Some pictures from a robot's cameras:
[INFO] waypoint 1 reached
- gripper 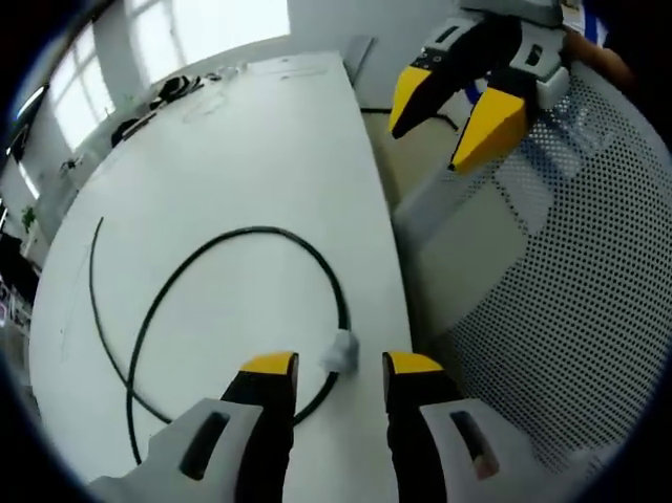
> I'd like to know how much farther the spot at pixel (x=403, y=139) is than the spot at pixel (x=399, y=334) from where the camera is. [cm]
151.8 cm
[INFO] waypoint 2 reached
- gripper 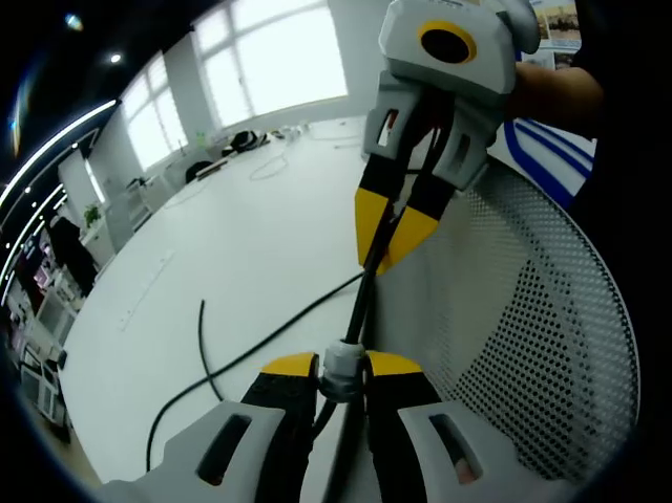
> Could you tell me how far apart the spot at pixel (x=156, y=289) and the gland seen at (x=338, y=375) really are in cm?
57.7 cm
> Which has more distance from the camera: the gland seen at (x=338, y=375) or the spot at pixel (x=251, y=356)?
The spot at pixel (x=251, y=356)
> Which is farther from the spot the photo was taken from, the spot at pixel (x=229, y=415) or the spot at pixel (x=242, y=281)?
The spot at pixel (x=242, y=281)
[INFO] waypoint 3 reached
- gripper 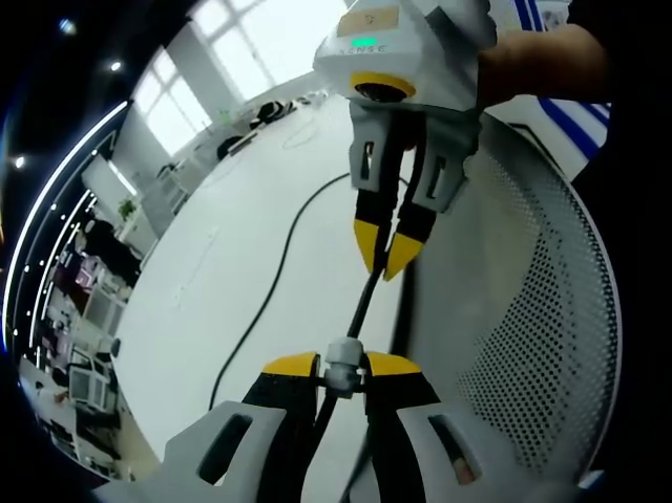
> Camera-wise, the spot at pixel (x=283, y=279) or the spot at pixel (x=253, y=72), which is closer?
The spot at pixel (x=283, y=279)
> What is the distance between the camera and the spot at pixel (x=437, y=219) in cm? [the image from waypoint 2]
11.3 cm
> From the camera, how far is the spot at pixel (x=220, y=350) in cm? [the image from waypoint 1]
15.8 cm
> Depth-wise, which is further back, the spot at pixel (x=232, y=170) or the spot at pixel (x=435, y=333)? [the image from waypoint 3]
The spot at pixel (x=232, y=170)
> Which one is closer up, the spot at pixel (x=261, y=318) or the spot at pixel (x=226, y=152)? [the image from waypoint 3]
The spot at pixel (x=261, y=318)
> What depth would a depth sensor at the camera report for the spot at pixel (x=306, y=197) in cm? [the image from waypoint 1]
24.7 cm
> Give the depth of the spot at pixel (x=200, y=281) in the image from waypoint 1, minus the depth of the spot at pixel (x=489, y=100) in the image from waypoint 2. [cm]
11.4 cm
